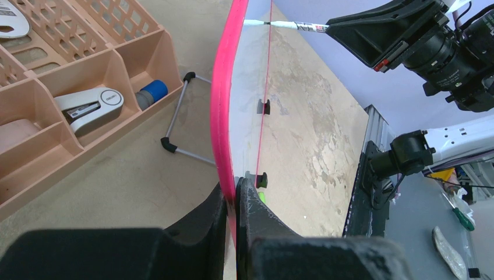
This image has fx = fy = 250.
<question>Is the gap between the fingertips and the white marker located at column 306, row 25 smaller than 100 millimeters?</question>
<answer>No.</answer>
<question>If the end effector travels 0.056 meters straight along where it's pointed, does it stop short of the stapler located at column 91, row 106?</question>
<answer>Yes.</answer>
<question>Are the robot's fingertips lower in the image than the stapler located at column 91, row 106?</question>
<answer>Yes.</answer>
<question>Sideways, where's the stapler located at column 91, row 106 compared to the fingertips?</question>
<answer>Left 162 millimeters.</answer>
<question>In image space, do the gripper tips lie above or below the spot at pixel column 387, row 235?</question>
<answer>Above.</answer>
